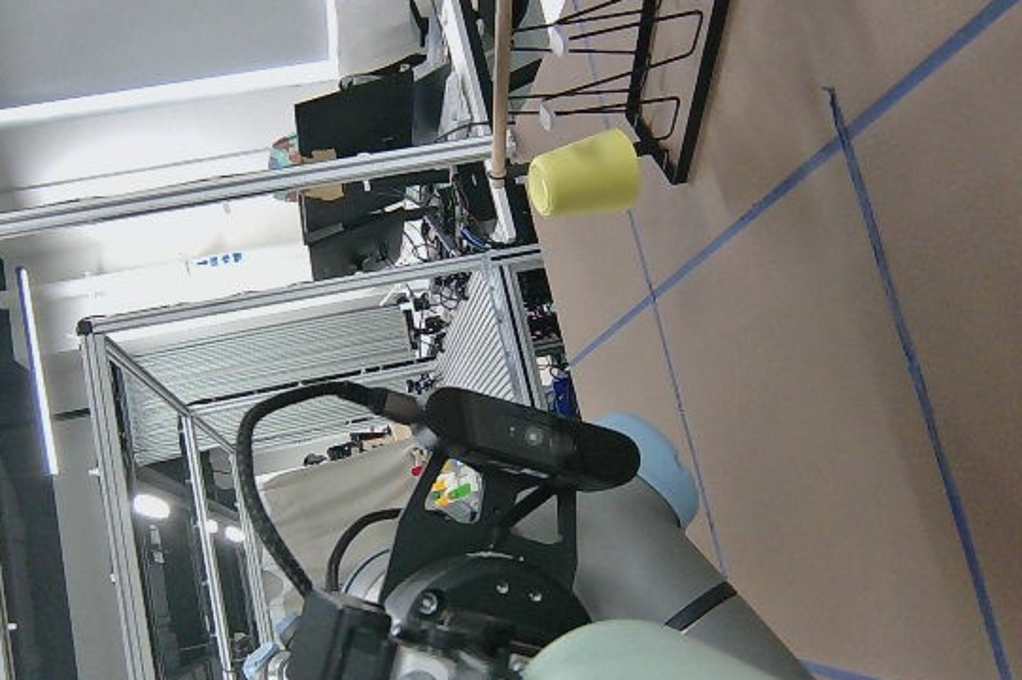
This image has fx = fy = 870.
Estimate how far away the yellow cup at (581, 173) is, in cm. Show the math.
Physical span ≈ 9.9 cm
Opposite edges: (528, 177), (637, 169)
Apparent span = √((637 - 528)² + (177 - 169)²) = 109 px
Distance from the camera = focal length × physical span / apparent span = 870 × 9.9 / 109 = 79.0 cm
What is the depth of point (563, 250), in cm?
131.1
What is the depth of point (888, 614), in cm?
67.1
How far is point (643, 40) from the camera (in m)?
0.879
